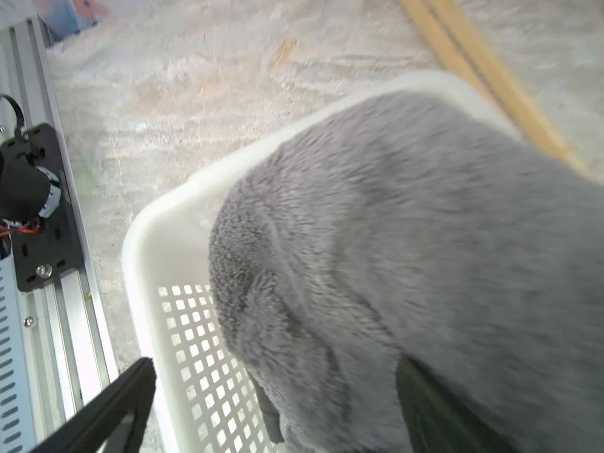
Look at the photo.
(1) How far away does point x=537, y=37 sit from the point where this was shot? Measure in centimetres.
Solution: 33.0
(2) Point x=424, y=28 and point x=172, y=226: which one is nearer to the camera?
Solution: point x=172, y=226
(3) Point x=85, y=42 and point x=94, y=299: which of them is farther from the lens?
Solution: point x=85, y=42
